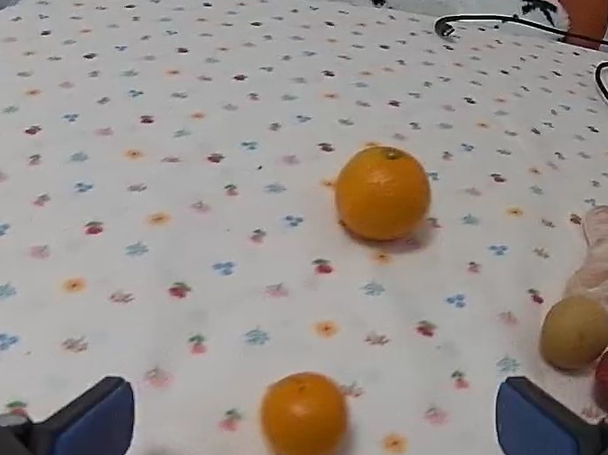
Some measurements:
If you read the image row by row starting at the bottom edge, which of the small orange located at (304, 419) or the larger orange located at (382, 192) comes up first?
the small orange

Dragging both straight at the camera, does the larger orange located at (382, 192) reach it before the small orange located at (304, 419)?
no

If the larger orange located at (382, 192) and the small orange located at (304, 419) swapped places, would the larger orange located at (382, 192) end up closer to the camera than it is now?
yes

